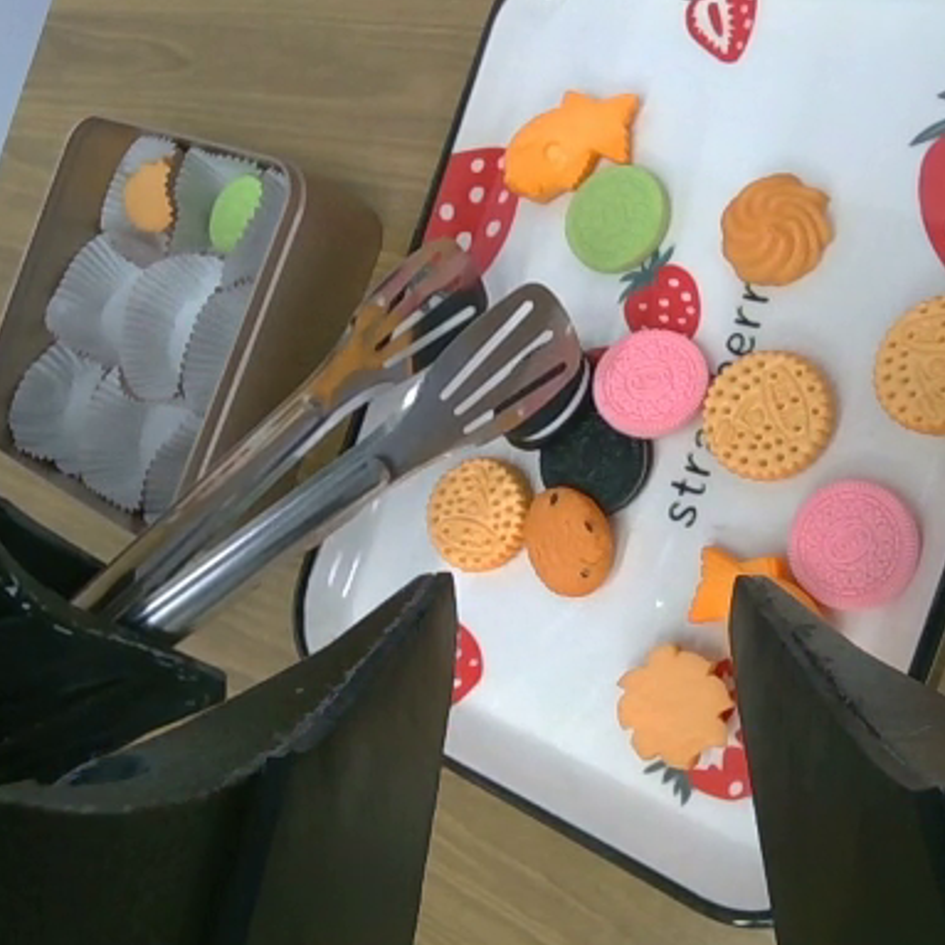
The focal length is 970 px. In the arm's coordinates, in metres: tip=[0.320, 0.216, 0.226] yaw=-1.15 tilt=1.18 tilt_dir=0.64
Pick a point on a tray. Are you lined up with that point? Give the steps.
Tray: pixel (879, 18)
Going straight down, the gripper lands at: (876, 668)
Offset right in the picture ≈ 0.024 m
Offset up in the picture ≈ 0.234 m
Picture right, in the arm's axes = (cos(yaw), sin(yaw)) = (cos(-1.15), sin(-1.15)) = (0.408, -0.913)
Picture up, in the arm's axes = (-sin(yaw), cos(yaw)) = (0.913, 0.408)
Move = offset right * picture right + offset up * picture up = 0.024 * (0.408, -0.913) + 0.234 * (0.913, 0.408) = (0.223, 0.074) m
Goal = tip + move = (0.320, 0.216) + (0.223, 0.074) = (0.543, 0.290) m
Distance to move = sqrt(0.223^2 + 0.074^2) = 0.235 m
Lined up (within 0.02 m)? 0.235 >= 0.02, so no
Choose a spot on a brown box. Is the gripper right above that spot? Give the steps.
Brown box: pixel (324, 252)
Going straight down, the gripper lands at: (876, 668)
Offset right in the picture ≈ -0.220 m
Offset up in the picture ≈ 0.188 m
Picture right, in the arm's axes = (cos(yaw), sin(yaw)) = (cos(-1.15), sin(-1.15)) = (0.408, -0.913)
Picture up, in the arm's axes = (-sin(yaw), cos(yaw)) = (0.913, 0.408)
Move = offset right * picture right + offset up * picture up = -0.220 * (0.408, -0.913) + 0.188 * (0.913, 0.408) = (0.082, 0.278) m
Goal = tip + move = (0.320, 0.216) + (0.082, 0.278) = (0.402, 0.494) m
Distance to move = sqrt(0.082^2 + 0.278^2) = 0.290 m
Lined up (within 0.02 m)? 0.290 >= 0.02, so no
